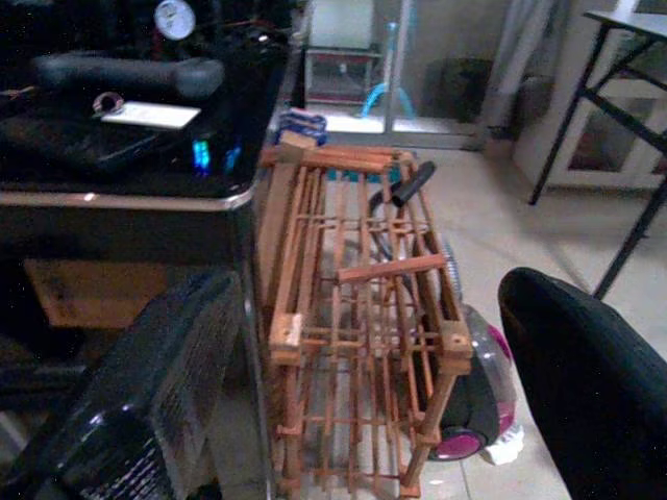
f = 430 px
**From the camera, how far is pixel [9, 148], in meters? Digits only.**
0.330

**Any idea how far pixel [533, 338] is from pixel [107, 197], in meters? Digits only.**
0.303

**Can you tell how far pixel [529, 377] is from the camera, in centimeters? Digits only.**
8.7

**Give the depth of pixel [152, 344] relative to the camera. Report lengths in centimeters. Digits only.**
6.7

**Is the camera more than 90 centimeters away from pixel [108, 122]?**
no

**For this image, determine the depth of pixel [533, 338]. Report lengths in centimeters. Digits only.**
8.7

